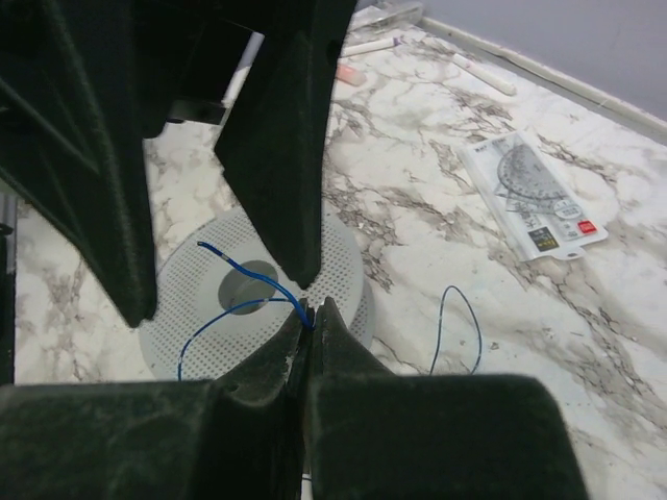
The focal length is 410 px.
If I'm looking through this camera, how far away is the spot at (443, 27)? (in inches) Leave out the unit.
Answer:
26.3
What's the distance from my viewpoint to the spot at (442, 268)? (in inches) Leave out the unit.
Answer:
15.4
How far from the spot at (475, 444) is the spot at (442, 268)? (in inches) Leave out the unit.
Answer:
14.7
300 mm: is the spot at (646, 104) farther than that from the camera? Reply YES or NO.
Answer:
YES
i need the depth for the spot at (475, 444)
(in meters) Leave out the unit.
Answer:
0.030
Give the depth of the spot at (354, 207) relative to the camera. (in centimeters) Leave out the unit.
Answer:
46.5
